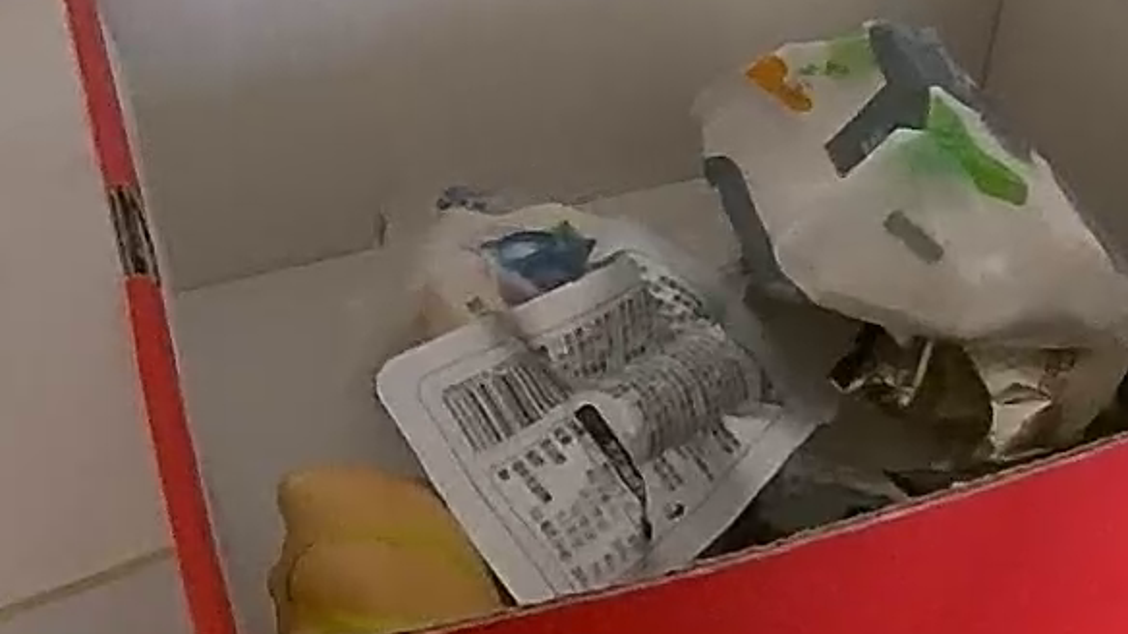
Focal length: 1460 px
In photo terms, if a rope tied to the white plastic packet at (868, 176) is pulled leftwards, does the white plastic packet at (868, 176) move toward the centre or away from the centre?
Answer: toward the centre
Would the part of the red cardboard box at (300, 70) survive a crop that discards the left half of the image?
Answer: no
